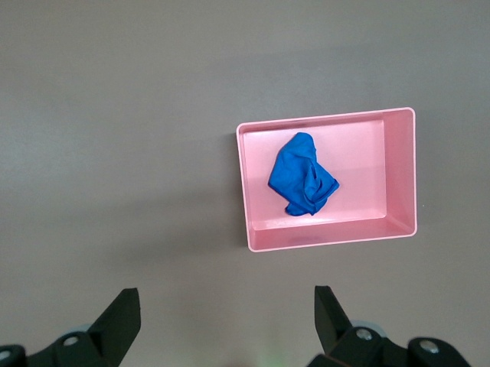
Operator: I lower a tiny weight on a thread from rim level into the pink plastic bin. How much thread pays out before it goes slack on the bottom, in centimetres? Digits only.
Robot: 8.5
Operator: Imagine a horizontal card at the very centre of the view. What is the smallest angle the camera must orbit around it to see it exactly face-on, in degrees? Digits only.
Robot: 8
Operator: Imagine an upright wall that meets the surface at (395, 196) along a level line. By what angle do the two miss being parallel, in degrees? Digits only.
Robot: 6
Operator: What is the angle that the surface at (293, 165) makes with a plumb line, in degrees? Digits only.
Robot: 76
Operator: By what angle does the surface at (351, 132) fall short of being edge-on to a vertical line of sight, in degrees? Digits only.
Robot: 89
